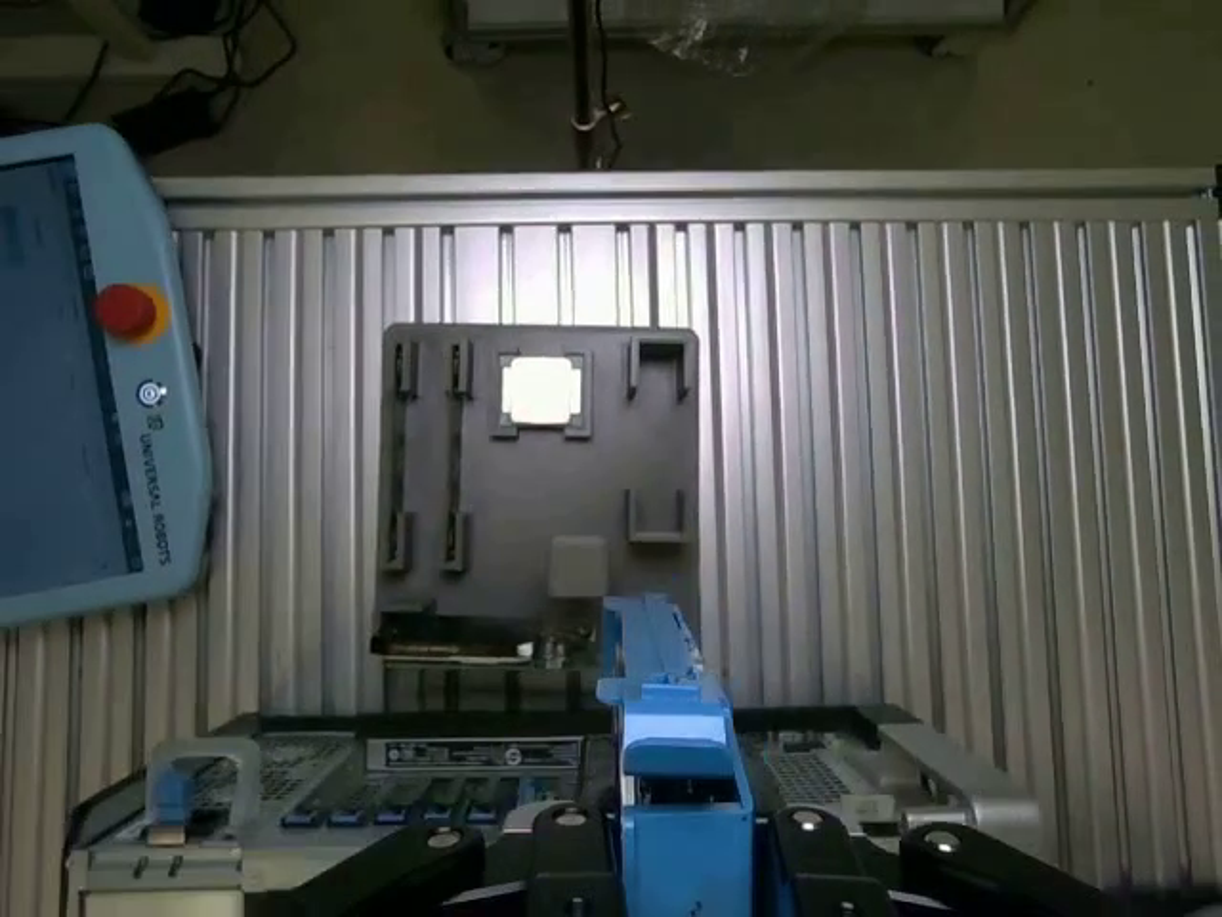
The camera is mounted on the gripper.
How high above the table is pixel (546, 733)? 1.5 cm
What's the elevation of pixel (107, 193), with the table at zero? 4.5 cm
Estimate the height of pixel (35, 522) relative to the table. 2.4 cm
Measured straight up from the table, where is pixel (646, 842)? 39.0 cm
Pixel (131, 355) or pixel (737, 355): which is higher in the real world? pixel (131, 355)
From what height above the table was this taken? 49.3 cm
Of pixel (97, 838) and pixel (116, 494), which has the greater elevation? pixel (97, 838)
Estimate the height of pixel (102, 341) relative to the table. 3.5 cm
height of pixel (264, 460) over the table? 0.0 cm
